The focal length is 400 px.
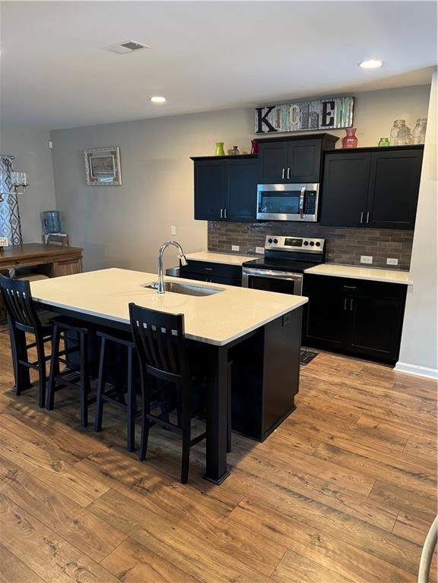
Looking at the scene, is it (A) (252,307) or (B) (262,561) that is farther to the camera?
(A) (252,307)

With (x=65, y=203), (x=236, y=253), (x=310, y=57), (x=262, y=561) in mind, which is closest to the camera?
(x=262, y=561)

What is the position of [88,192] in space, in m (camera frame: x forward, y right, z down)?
(6.59, -2.16, -1.64)

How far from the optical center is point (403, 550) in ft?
5.93

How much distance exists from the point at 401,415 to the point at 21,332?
300 centimetres

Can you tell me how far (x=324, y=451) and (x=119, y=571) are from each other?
137cm

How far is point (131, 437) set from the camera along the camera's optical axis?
2457 millimetres

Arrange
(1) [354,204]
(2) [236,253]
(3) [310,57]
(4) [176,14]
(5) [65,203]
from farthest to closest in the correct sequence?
(5) [65,203] → (2) [236,253] → (1) [354,204] → (3) [310,57] → (4) [176,14]

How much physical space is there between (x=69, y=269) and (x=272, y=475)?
14.2 feet

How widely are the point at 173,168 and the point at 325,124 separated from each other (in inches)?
86.1

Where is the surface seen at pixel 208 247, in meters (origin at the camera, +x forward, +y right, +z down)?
(5.37, -0.14, -0.59)

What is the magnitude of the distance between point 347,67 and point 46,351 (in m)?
3.80

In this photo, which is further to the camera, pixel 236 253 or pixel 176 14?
pixel 236 253

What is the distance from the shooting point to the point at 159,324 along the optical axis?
6.78 feet

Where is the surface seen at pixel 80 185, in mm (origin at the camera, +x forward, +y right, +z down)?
(6668, -2326, -1778)

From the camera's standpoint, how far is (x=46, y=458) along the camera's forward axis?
7.91 feet

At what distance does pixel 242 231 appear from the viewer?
16.5 ft

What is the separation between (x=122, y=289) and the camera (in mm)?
3008

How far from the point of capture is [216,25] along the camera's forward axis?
239 cm

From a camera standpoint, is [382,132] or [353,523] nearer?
[353,523]

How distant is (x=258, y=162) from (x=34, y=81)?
2309mm

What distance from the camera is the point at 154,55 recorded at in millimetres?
2943

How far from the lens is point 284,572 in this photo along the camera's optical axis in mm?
1678
